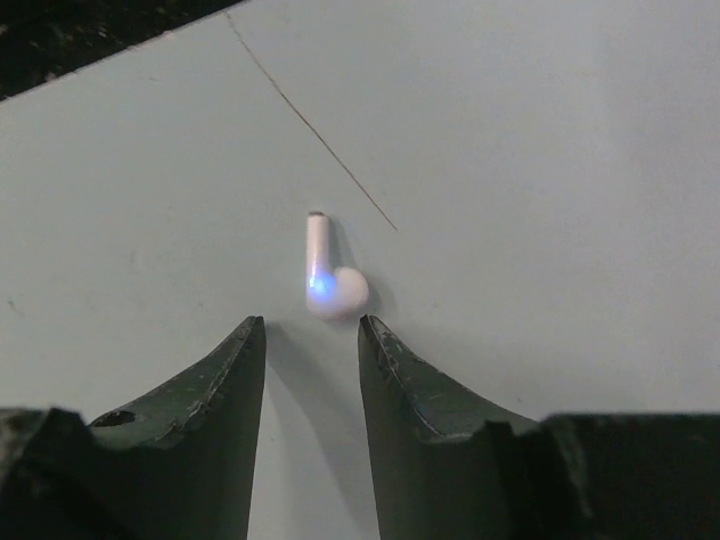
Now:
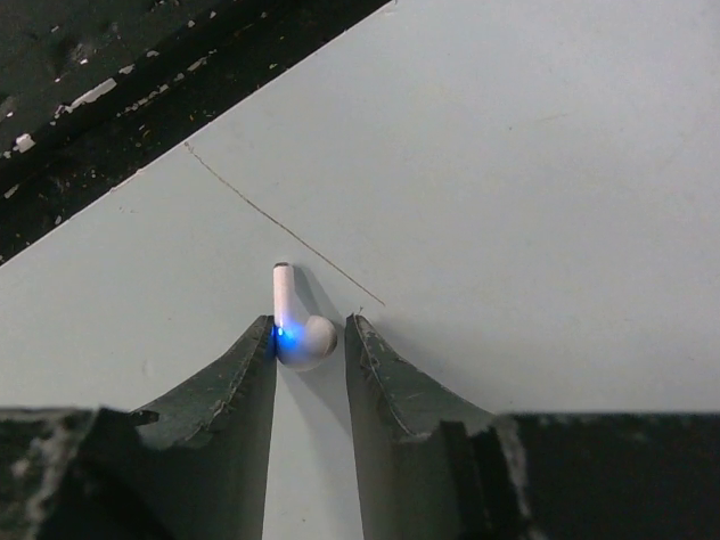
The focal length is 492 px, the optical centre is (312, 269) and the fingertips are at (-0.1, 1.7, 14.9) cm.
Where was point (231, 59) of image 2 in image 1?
out of view
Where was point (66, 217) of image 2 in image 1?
[61, 74]
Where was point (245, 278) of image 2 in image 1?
[268, 185]
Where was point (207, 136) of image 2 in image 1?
[250, 12]
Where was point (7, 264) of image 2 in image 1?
out of view
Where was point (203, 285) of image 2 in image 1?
[218, 181]
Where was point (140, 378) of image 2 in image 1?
[126, 270]
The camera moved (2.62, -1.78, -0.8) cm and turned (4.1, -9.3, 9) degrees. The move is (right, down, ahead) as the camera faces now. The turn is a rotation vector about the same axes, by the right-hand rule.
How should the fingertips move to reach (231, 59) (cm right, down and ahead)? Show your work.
Same point in image 1: out of view, so can't triangulate
Depth: about 15.4 cm
Right of the camera = (x - centre x) * depth / focal length = (231 - 312) * 15.4 / 492 = -2.5 cm
Down from the camera = (y - centre y) * depth / focal length = (59 - 269) * 15.4 / 492 = -6.6 cm
Offset = (right, down, depth) - fingertips = (-2.5, -6.6, 15.4) - (-0.1, 1.7, 14.9) = (-2.4, -8.3, 0.5) cm
Would the fingertips close on that exact spot? no
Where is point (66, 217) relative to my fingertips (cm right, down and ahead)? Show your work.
Same point in image 1: (61, 74)
Lens distortion: small
Corrected for the turn = (61, 74) rotated by (-4.1, 9.3, -9) degrees = (137, 157)
Disparity in x = 137 - 66 = 71 px
Pixels from centre = 137 - 312 = -175 px
Depth = (focal length * move right - pixels from centre * move ahead) / disparity = (492 * 2.62 - (-175) * (-0.8)) / 71 = (1289.04 - 140) / 71 = 1149.04 / 71 = 16.2 cm
Right of the camera = (x - centre x) * depth / focal length = (66 - 312) * 16.2 / 492 = -8.1 cm
Down from the camera = (y - centre y) * depth / focal length = (217 - 269) * 16.2 / 492 = -1.7 cm
Offset = (right, down, depth) - fingertips = (-8.1, -1.7, 16.2) - (-0.1, 1.7, 14.9) = (-8.0, -3.4, 1.3) cm
Would the fingertips close on that exact spot? no
